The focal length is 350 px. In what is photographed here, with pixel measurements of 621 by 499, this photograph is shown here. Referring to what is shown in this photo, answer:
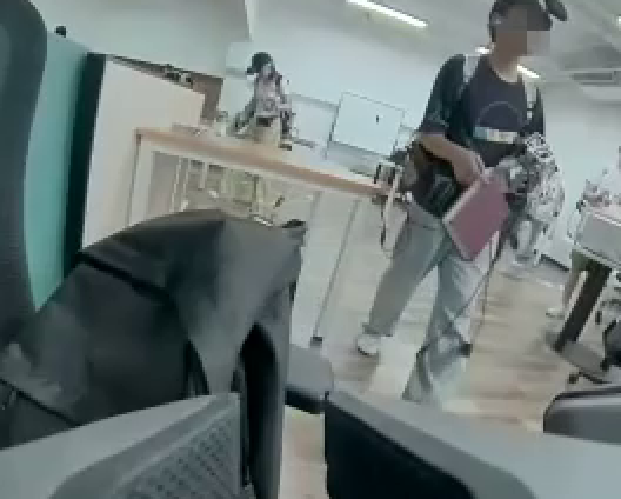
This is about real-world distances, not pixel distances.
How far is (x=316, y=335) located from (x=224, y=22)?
15.859 feet

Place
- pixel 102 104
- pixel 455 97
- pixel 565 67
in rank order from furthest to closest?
pixel 565 67
pixel 455 97
pixel 102 104

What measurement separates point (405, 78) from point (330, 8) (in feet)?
5.126

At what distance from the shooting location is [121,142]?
3.426 feet

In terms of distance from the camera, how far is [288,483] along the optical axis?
928 mm

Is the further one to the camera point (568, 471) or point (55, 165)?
point (55, 165)

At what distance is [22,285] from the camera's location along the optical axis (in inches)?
13.61

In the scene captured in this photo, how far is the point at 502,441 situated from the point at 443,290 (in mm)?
1286

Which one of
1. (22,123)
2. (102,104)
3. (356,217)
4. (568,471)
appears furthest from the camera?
(356,217)

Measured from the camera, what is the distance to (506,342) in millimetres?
2260

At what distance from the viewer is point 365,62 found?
4.926 meters

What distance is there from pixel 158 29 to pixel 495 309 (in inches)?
217.11

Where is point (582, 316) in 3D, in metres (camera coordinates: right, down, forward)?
(2.011, 0.516, 2.322)

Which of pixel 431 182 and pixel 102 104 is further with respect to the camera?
pixel 431 182

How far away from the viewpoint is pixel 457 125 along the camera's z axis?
44.16 inches

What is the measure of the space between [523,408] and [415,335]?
70.0 centimetres

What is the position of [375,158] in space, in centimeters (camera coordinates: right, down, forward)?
(99.7, -137.3, 529.2)

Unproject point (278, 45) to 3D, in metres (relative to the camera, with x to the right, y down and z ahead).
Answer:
(-0.428, -2.992, 4.727)

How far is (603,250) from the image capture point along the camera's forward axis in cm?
197.2

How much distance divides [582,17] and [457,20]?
1.846m

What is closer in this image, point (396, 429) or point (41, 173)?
point (396, 429)

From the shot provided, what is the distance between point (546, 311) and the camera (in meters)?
3.036

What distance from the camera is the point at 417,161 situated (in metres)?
1.182
